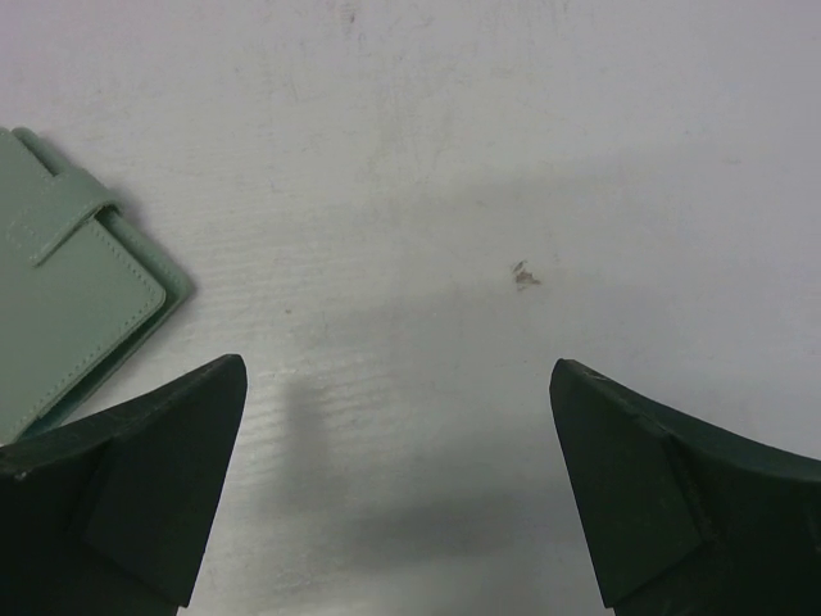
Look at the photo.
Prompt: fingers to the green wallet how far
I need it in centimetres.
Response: 11.6 centimeters

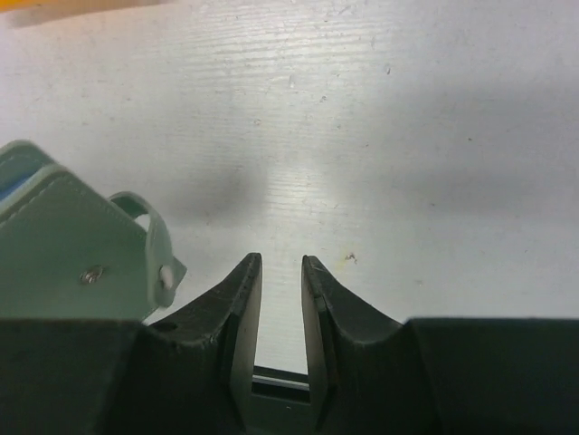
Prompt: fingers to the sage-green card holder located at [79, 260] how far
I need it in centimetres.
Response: 7.4 centimeters

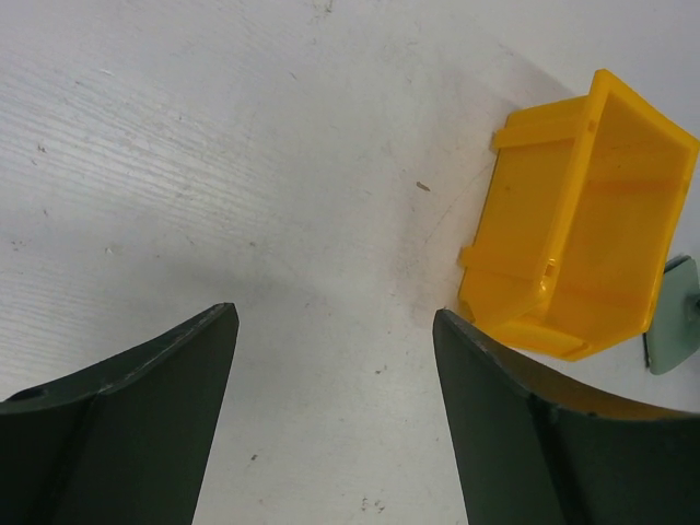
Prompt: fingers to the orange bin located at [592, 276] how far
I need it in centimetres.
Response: 27.4 centimeters

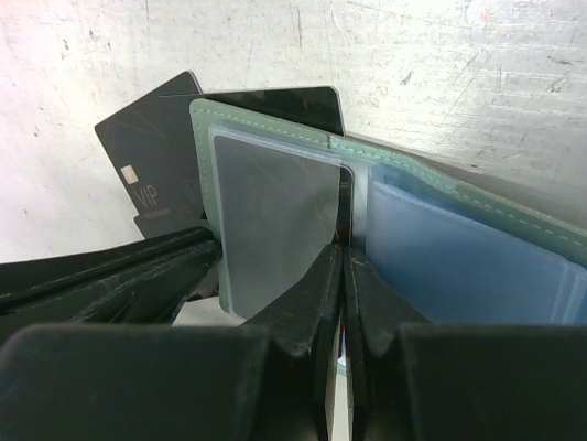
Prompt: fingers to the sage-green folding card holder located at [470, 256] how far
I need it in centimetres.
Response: 4.7 centimeters

